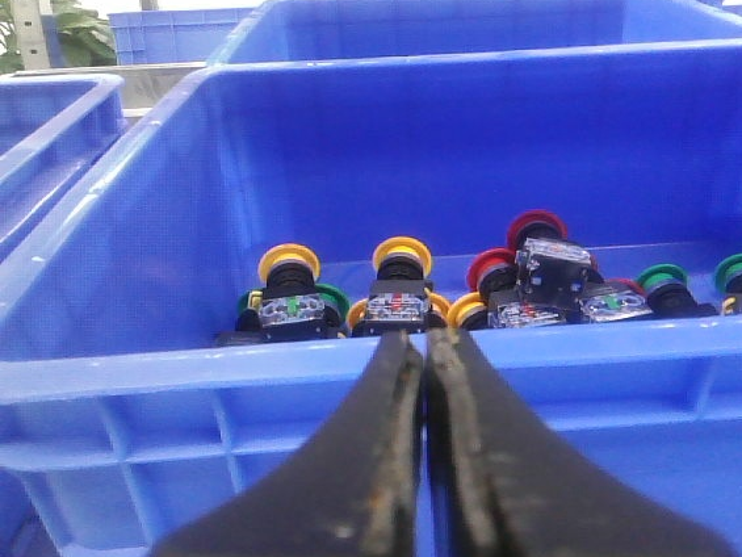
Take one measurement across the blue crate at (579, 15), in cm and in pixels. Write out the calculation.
True span ≈ 42.7 cm
Opposite edges: (233, 32), (715, 10)
Apparent span = √((715 − 233)² + (32 − 10)²) = 483 px
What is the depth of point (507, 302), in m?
0.372
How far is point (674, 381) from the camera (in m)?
0.182
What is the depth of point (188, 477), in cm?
19.2
